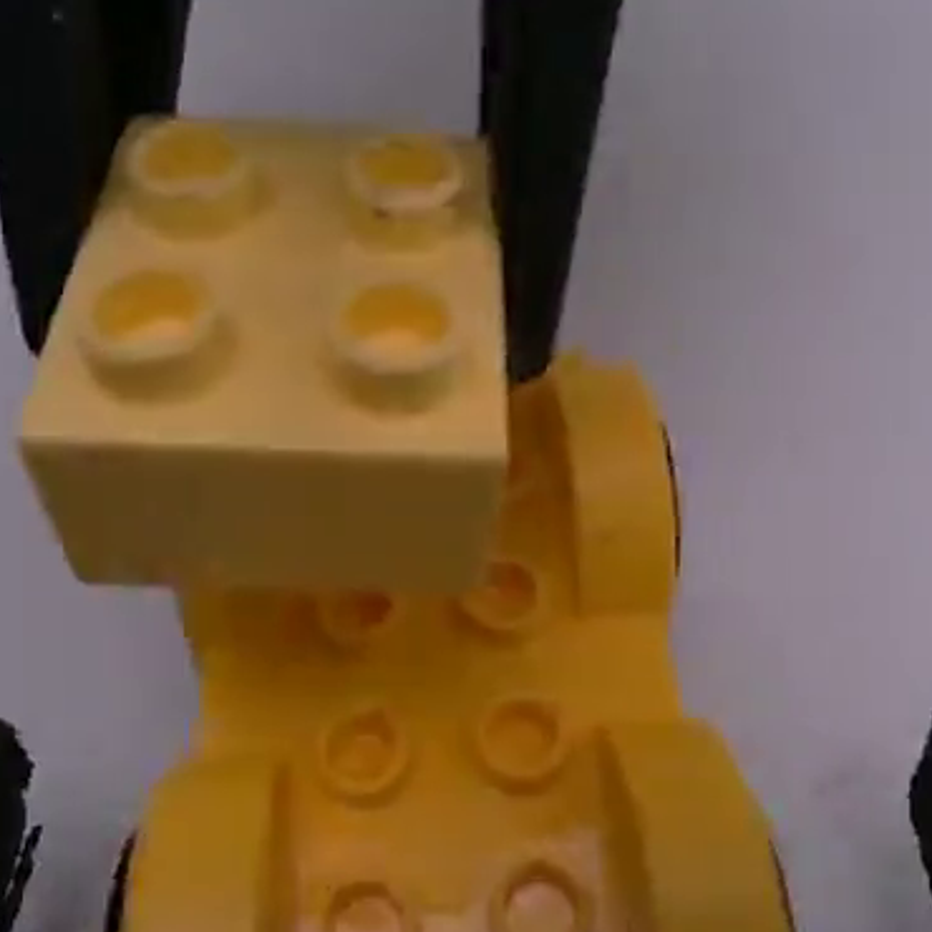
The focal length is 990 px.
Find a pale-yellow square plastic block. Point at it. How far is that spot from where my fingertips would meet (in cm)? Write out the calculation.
Where the fingertips would meet: pixel (476, 769), depth ≈ 9.5 cm
Pale-yellow square plastic block: pixel (268, 406), depth ≈ 6.5 cm
Forward = object depth - fingertip depth = 6.5 - 9.5 = -3.0 cm
Right of the fingertips ≈ -1.4 cm
Down from the fingertips ≈ -3.5 cm
Straight-line distance = sqrt(forward^2 + right^2 + down^2) = sqrt((-3.0)^2 + (-1.4)^2 + (-3.5)^2) = 4.8 cm
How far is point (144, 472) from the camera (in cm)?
6.4
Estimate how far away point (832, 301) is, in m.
0.171
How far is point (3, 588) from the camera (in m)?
0.136
